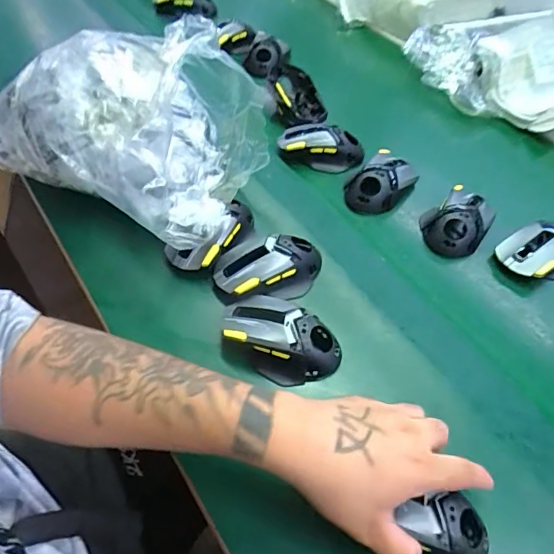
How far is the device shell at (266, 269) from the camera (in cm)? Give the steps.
Endpoints: (213, 271), (322, 262)
Real size ~ 11.9 cm
Size in pixels = sqrt((322 - 213)**2 + (271 - 262)**2) = 109 px
Focal length ~ 460 px
Depth = focal length * real size / size in pixels = 460 * 11.9 / 109 = 50.2 cm
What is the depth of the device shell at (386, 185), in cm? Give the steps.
Endpoints: (352, 212), (405, 160)
Real size ~ 9.6 cm
Size in pixels = sqrt((405 - 352)**2 + (212 - 160)**2) = 74 px
Depth = focal length * real size / size in pixels = 460 * 9.6 / 74 = 59.7 cm
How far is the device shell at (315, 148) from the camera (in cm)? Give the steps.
Endpoints: (277, 139), (364, 158)
Real size ~ 12.3 cm
Size in pixels = sqrt((364 - 277)**2 + (158 - 139)**2) = 89 px
Depth = focal length * real size / size in pixels = 460 * 12.3 / 89 = 63.6 cm
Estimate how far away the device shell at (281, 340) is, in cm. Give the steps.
Endpoints: (227, 308), (333, 374)
Real size ~ 12.1 cm
Size in pixels = sqrt((333 - 227)**2 + (374 - 308)**2) = 125 px
Depth = focal length * real size / size in pixels = 460 * 12.1 / 125 = 44.5 cm
